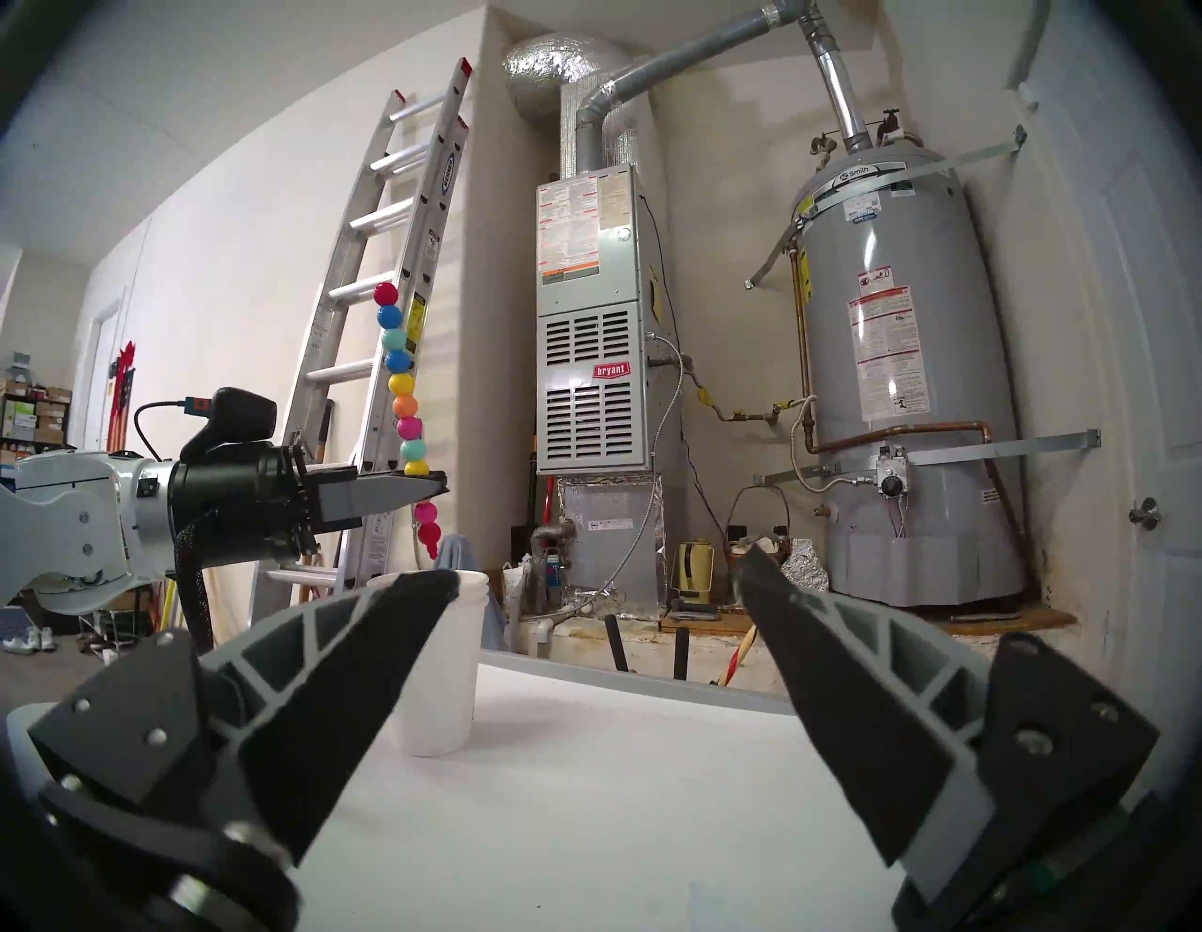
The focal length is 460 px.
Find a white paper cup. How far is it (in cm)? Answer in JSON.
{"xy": [432, 719], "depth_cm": 29.7}
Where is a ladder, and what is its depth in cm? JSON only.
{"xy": [360, 545], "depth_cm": 112.6}
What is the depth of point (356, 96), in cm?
191.5
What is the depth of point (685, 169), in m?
2.15
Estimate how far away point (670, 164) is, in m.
2.17
